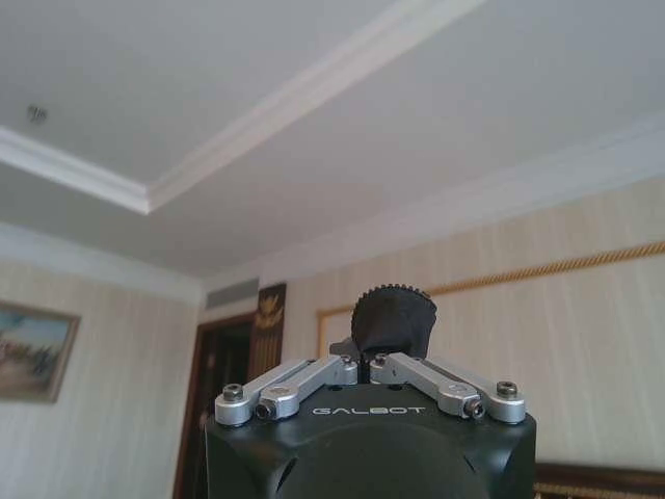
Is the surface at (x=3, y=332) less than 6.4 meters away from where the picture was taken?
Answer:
yes
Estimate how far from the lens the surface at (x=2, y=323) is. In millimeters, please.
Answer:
2644 millimeters
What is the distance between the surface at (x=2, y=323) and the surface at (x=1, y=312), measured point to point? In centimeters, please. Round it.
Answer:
8 centimeters
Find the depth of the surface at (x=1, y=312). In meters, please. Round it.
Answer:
2.65 meters
